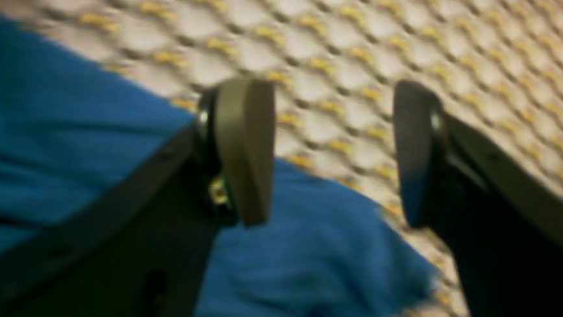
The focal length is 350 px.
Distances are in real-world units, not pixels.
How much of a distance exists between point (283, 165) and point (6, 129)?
13.4 cm

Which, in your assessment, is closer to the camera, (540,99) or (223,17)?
(223,17)

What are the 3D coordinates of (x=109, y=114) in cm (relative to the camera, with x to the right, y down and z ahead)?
(-8.6, -2.3, 19.3)

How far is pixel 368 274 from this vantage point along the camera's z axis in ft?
0.70

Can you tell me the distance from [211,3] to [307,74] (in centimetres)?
6.7

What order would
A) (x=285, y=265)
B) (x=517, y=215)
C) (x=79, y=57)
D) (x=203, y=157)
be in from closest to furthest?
(x=517, y=215) → (x=203, y=157) → (x=79, y=57) → (x=285, y=265)

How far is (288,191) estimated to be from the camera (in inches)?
8.31

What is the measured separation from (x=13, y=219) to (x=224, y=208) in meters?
0.14

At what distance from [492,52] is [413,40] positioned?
0.222ft

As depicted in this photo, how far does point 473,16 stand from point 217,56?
0.18 metres

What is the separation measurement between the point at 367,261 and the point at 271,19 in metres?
0.16

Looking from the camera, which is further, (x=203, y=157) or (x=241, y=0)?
(x=241, y=0)

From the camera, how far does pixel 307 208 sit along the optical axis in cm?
21.5

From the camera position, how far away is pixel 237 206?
0.10 metres

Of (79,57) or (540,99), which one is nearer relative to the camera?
(79,57)

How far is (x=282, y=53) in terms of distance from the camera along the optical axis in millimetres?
209

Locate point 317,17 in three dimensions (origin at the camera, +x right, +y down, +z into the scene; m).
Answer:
(0.023, -0.087, 0.210)

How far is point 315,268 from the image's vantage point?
0.22 meters

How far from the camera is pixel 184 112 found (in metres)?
0.20

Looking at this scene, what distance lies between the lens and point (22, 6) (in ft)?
0.60

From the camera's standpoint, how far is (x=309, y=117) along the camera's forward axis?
218 mm

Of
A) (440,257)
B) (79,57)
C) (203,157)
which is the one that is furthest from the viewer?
(440,257)

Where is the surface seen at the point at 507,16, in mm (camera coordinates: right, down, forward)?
(168, -105, 235)
